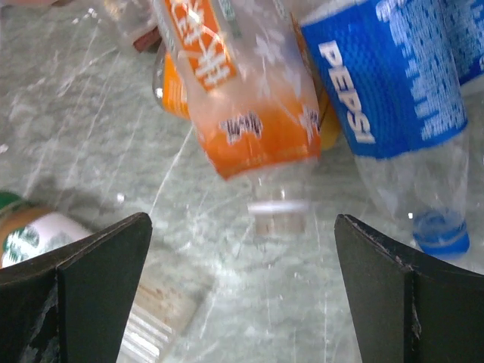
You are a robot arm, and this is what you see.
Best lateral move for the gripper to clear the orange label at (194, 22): right.
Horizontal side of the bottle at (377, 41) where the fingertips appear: left
